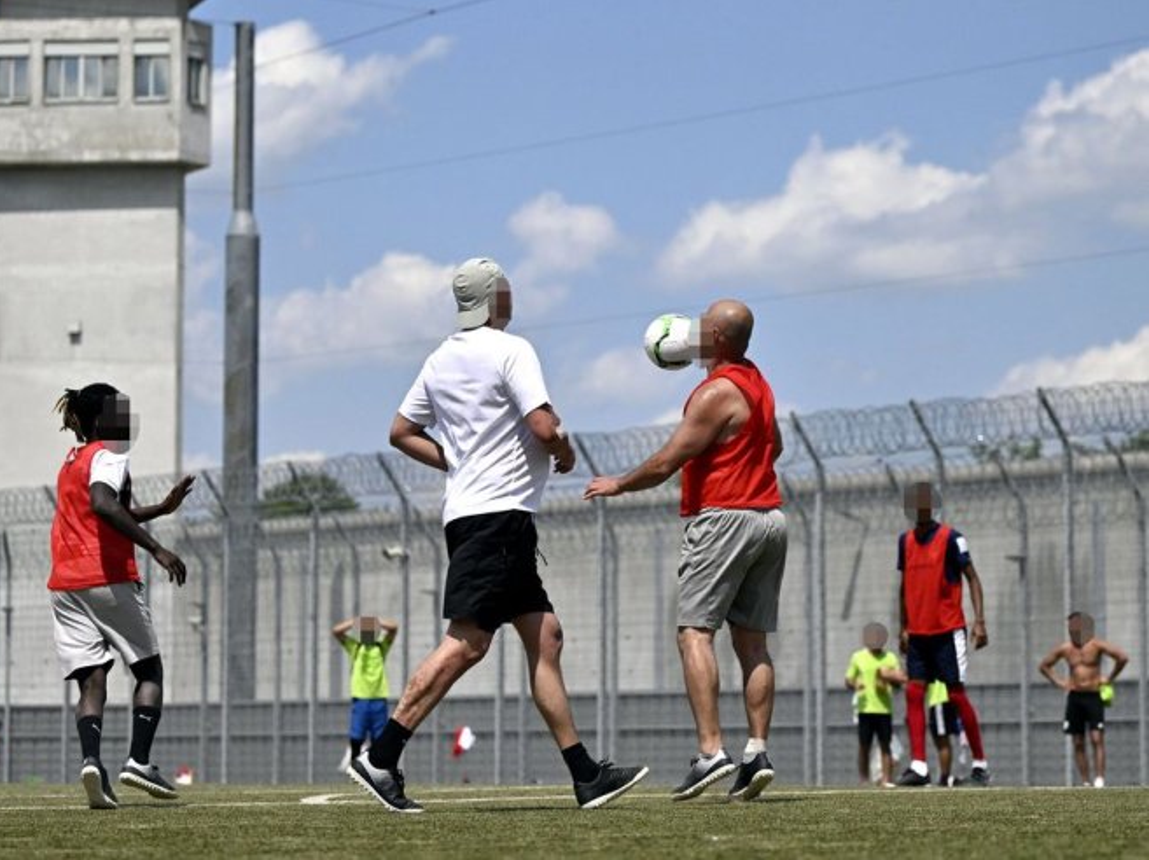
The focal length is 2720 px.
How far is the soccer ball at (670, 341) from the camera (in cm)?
1026.6
